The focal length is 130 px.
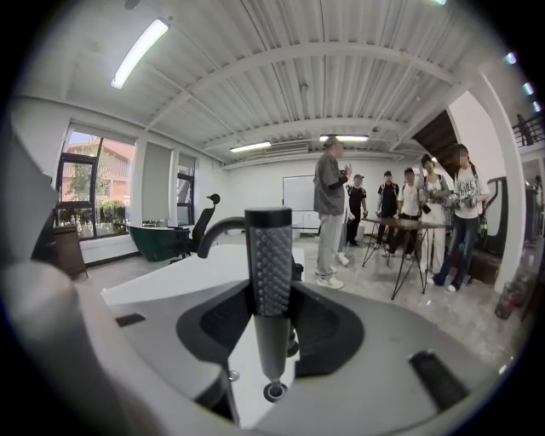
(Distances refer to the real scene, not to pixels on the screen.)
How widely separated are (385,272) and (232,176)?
5269 mm

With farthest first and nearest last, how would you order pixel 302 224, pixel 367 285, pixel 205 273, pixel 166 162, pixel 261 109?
1. pixel 302 224
2. pixel 166 162
3. pixel 261 109
4. pixel 367 285
5. pixel 205 273

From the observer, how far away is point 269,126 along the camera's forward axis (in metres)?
2.708

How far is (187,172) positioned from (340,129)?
4510 millimetres

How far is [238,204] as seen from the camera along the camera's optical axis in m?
4.798

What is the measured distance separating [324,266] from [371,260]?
128.3 centimetres

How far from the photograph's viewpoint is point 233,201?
15.918ft

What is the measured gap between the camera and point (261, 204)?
450.8 cm

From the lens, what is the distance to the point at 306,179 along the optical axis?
309.4cm

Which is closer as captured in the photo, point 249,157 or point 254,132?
point 254,132

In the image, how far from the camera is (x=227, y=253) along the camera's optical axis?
931 millimetres

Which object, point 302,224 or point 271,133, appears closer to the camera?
point 271,133

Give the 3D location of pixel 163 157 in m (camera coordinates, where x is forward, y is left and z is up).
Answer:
(2.489, 2.730, 1.488)

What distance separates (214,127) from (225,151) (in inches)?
52.55

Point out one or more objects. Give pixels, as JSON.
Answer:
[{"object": "table", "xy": [400, 226]}]

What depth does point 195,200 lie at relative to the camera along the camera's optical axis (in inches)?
143.88

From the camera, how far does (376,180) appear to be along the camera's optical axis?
3.293 meters

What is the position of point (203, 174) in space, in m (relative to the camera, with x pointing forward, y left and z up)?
(3.736, 2.227, 1.352)
